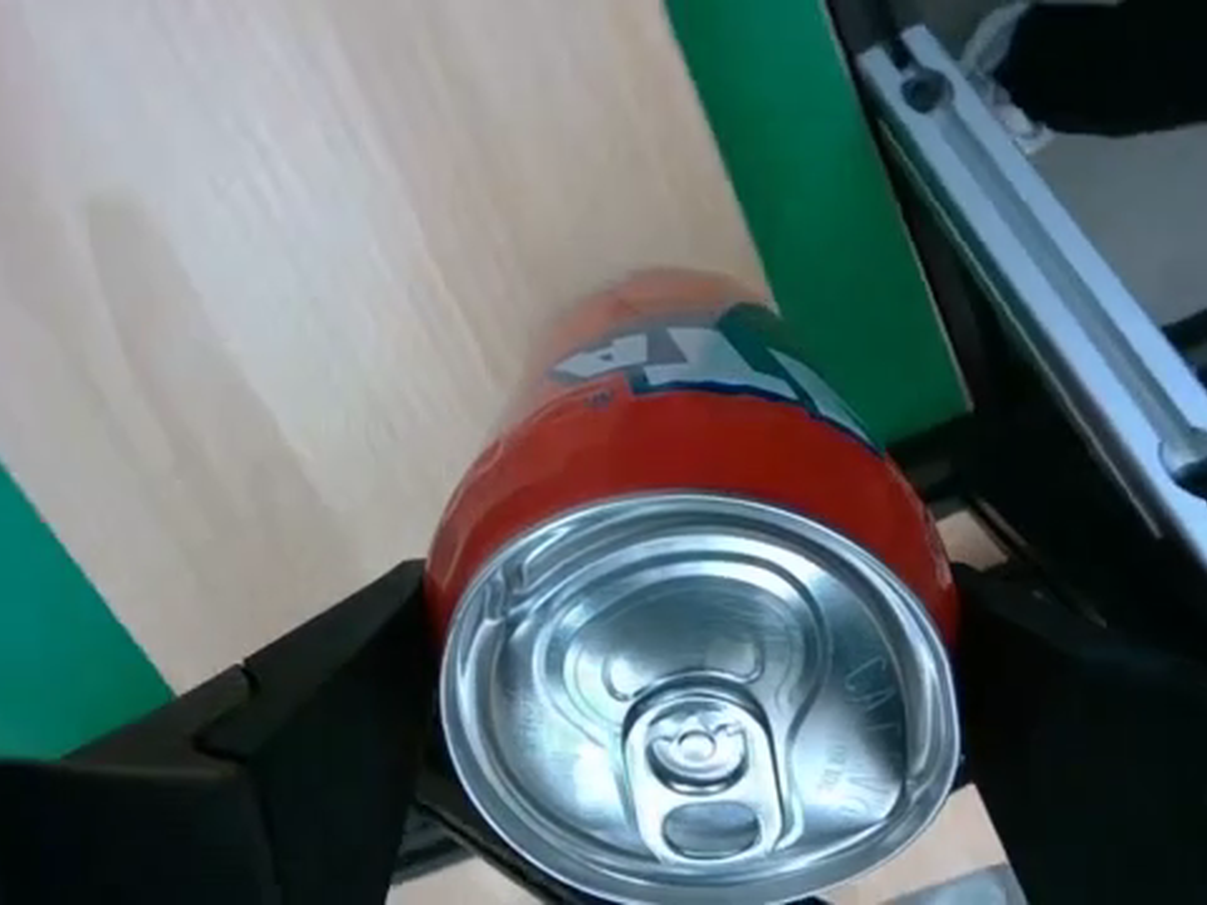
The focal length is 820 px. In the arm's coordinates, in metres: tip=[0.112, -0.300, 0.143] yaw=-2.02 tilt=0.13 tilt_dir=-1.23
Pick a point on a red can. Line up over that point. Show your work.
Red can: pixel (665, 478)
Going straight down, the gripper lands at: (686, 603)
Offset right in the picture ≈ -0.006 m
Offset up in the picture ≈ 0.025 m
Picture right, in the arm's axes = (cos(yaw), sin(yaw)) = (cos(-2.02), sin(-2.02)) = (-0.434, -0.901)
Picture up, in the arm's axes = (-sin(yaw), cos(yaw)) = (0.901, -0.434)
Move = offset right × picture right + offset up × picture up = -0.006 × (-0.434, -0.901) + 0.025 × (0.901, -0.434) = (0.025, -0.005) m
New position = tip + move = (0.112, -0.300) + (0.025, -0.005) = (0.137, -0.305) m
Length of the move = √(0.025² + (-0.005)²) = 0.025 m
Lined up before the move (within 0.02 m)? 0.025 ≥ 0.02, so no
